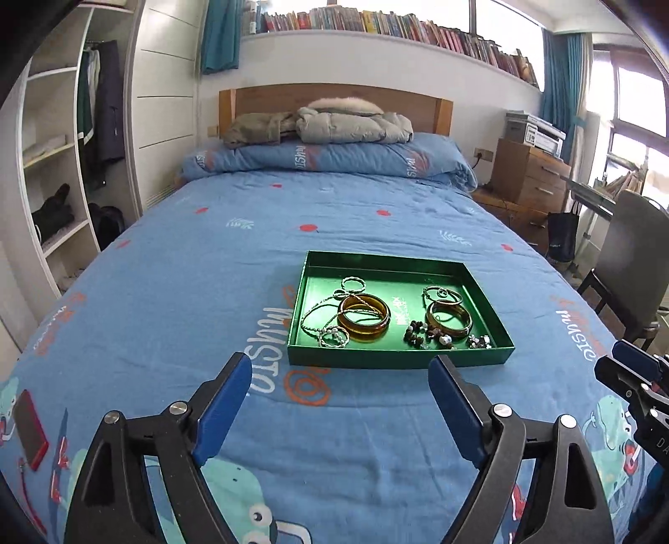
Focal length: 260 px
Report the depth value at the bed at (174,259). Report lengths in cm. Somewhere near 47.3 centimetres.
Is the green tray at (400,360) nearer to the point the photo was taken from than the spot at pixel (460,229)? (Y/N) Y
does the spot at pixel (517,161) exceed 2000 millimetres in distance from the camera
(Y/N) N
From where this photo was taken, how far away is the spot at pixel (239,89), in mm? It's 1249 millimetres away.
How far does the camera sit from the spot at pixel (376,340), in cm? Roughly 33.6 centimetres from the viewpoint.
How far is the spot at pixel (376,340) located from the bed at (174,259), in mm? Just about 447 millimetres.
